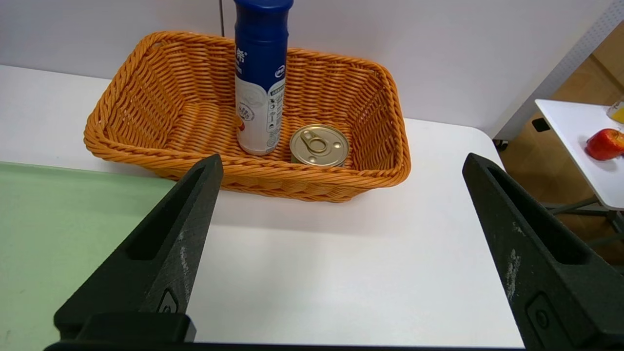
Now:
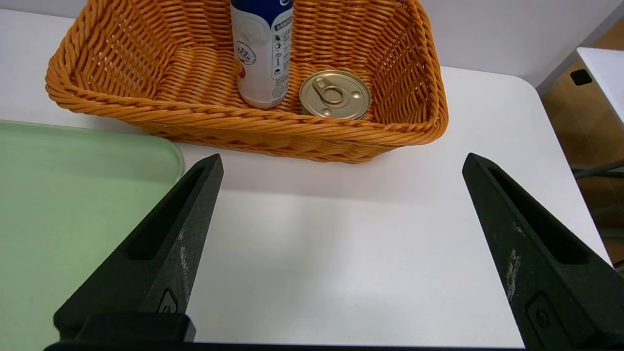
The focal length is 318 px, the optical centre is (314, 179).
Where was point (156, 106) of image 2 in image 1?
[174, 155]
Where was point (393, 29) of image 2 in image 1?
[368, 90]
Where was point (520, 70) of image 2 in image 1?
[477, 122]
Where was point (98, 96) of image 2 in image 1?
[127, 147]
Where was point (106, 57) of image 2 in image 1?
[129, 114]
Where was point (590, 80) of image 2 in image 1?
[548, 127]
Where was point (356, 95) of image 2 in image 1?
[337, 145]
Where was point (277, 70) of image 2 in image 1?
[271, 125]
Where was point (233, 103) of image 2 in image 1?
[232, 150]
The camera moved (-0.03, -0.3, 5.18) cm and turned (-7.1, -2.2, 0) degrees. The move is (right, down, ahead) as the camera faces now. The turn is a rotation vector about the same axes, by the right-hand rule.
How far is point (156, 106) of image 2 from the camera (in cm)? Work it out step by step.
Same point in image 1: (174, 155)
Lens distortion: small
Without the rotation = (174, 155) rotated by (7.1, 2.2, 0) degrees = (186, 116)
Shift in x = 186 − 156 = 30 px
Pixels from centre = 186 − 314 = -128 px
Depth = (focal length × move right − pixels from centre × move ahead) ÷ shift = (318 × (-0.03) − (-128) × 5.18) ÷ 30 = (-9.54 − (-663.04)) ÷ 30 = 653.5 ÷ 30 = 21.8 cm
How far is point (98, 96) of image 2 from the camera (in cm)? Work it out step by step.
Same point in image 1: (127, 147)
Lens distortion: small
Without the rotation = (127, 147) rotated by (7.1, 2.2, 0) degrees = (140, 108)
Shift in x = 140 − 98 = 42 px
Pixels from centre = 140 − 314 = -174 px
Depth = (focal length × move right − pixels from centre × move ahead) ÷ shift = (318 × (-0.03) − (-174) × 5.18) ÷ 42 = (-9.54 − (-901.32)) ÷ 42 = 891.78 ÷ 42 = 21.2 cm
